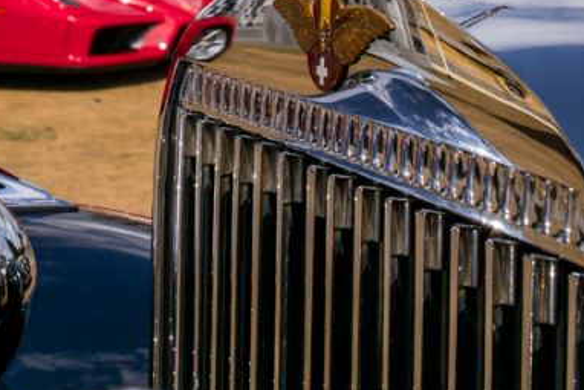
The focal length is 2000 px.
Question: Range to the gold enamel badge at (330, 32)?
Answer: 94 cm.

